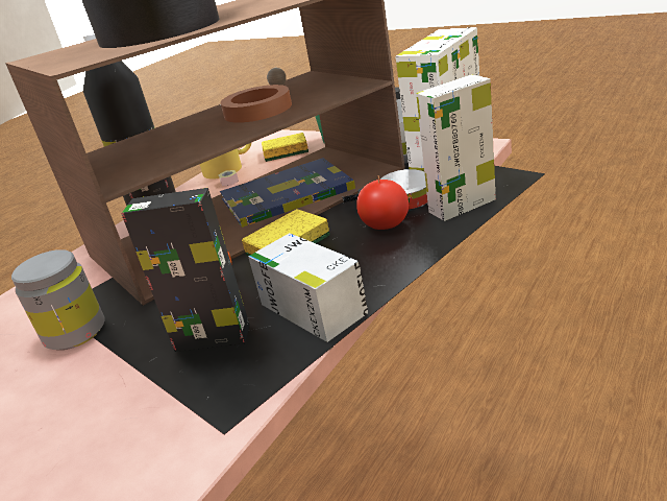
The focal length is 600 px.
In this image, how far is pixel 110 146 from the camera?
0.928 m

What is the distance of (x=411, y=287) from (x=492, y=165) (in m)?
1.097

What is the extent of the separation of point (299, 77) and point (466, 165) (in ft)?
1.330

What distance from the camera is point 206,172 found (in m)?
1.176

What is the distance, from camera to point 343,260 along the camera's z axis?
2.222 feet

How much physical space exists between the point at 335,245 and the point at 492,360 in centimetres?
88.2

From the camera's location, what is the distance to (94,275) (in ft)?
3.000

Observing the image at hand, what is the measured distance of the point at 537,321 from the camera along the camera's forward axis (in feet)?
5.523

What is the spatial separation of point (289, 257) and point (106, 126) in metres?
0.448

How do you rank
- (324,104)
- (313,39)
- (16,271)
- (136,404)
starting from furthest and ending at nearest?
1. (313,39)
2. (324,104)
3. (16,271)
4. (136,404)

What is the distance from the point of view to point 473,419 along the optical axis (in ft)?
4.667

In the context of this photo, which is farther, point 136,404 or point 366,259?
point 366,259

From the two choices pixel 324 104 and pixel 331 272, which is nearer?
pixel 331 272

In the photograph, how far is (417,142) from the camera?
0.941m

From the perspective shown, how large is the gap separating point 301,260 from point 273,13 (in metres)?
0.349

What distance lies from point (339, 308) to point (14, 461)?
0.361 m

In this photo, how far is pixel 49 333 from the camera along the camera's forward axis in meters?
0.732

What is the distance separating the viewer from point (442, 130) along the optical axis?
803 mm

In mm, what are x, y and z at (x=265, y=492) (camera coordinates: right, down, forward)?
(-152, 538, 1346)

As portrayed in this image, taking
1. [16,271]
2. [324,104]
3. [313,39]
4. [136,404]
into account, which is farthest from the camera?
[313,39]

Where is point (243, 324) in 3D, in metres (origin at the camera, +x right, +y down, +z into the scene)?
(-0.105, 0.085, 0.700)

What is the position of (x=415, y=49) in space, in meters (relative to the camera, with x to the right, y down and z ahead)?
(0.122, -0.299, 0.900)
